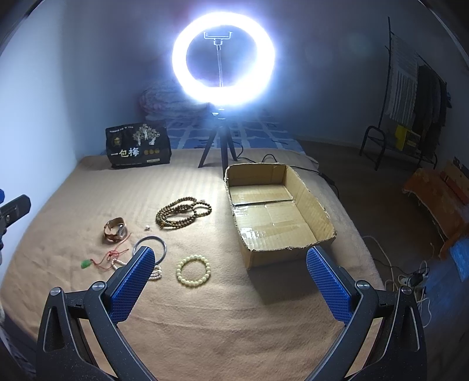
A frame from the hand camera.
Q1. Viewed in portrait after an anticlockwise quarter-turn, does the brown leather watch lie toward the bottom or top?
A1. bottom

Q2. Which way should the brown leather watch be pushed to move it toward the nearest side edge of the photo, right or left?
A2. left

